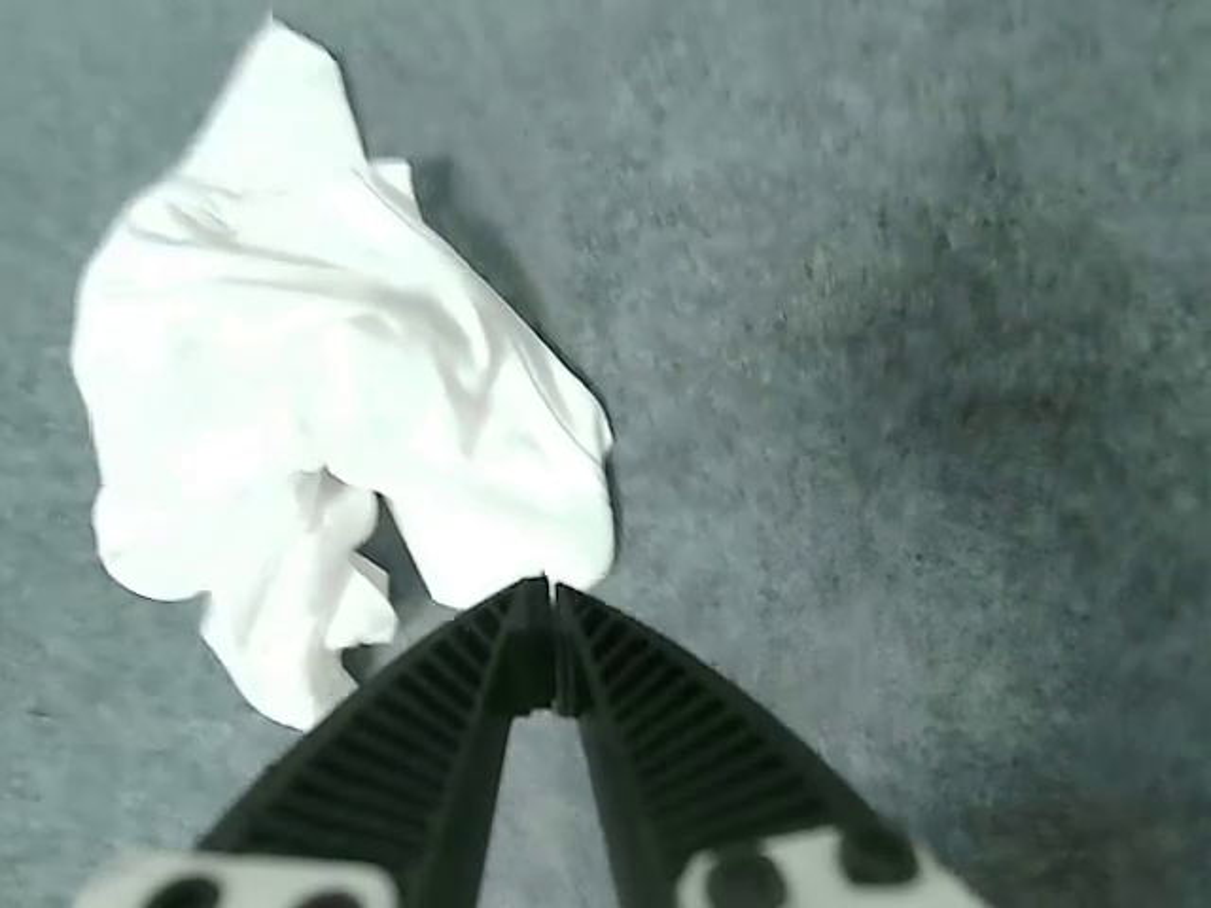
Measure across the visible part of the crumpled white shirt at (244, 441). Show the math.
Actual size ≈ 14.8 cm
Opposite edges: (98, 555), (469, 267)
Apparent size = √((469 - 98)² + (555 - 267)²) = 470 px
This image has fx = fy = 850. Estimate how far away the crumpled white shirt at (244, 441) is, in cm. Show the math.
Depth = focal length × actual size / apparent size = 850 × 14.8 / 470 = 26.8 cm
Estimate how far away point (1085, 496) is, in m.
0.26
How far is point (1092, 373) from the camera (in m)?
0.26
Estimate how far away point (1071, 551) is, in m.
0.26
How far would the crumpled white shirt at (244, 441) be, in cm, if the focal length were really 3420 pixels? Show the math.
Depth = focal length × actual size / apparent size = 3420 × 14.8 / 470 = 107.7 cm
